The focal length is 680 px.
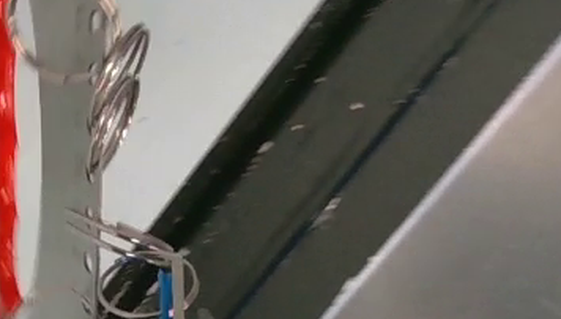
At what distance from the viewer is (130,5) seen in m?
0.327

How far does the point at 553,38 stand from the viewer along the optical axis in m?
0.448

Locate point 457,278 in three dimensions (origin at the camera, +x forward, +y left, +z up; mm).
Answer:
(505, -126, -87)

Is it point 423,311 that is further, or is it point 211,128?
point 423,311

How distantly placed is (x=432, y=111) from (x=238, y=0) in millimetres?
145

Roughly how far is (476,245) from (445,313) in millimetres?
58

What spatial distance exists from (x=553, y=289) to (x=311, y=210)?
253 mm

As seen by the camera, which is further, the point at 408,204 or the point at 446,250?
the point at 446,250

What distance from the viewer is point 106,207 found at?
0.362m

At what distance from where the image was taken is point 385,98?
411 millimetres

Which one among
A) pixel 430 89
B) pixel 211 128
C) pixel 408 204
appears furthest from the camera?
pixel 408 204

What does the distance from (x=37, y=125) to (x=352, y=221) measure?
20.8 cm

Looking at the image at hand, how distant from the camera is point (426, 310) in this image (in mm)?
505

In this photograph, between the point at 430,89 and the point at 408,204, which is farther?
the point at 408,204

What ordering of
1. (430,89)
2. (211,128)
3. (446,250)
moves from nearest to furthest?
(211,128) < (430,89) < (446,250)

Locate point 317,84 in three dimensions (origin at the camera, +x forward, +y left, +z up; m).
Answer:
(0.388, -0.019, 0.040)

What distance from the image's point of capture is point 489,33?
42.5 centimetres

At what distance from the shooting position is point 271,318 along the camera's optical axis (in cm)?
44.0

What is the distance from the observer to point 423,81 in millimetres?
417

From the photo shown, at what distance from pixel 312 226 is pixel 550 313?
0.263 metres

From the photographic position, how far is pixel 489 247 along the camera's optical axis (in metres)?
0.505

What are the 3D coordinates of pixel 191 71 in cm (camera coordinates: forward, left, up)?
(35.5, 4.7, 4.5)

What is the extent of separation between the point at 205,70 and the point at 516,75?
20.3cm
